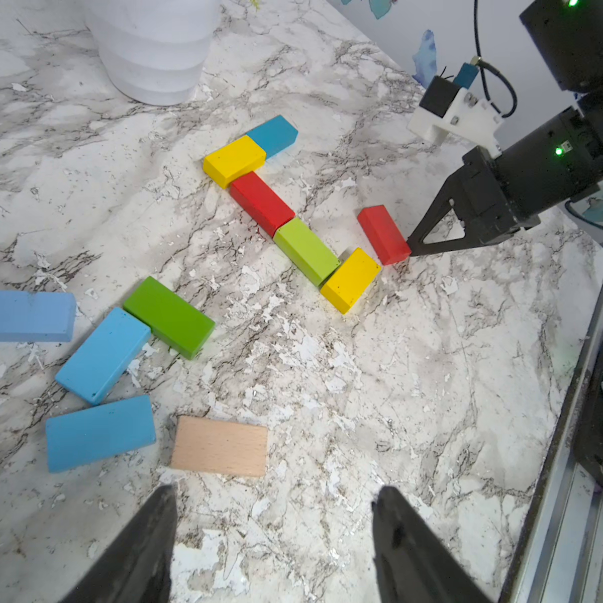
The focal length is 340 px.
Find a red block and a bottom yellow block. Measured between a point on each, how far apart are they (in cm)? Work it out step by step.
Red block: pixel (250, 191), depth ~ 31.9 cm
Bottom yellow block: pixel (354, 275), depth ~ 31.2 cm
Difference in the image plane ~ 12.2 cm
Depth difference = 31.9 - 31.2 = 0.7 cm
Straight-line distance = sqrt(difference in the image plane**2 + depth difference**2) = sqrt(12.2**2 + 0.7**2) = 12.2 cm
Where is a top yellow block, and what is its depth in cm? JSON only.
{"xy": [240, 158], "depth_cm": 33.4}
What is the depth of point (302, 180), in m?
0.369
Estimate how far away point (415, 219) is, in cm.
39.7
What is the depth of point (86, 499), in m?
0.198
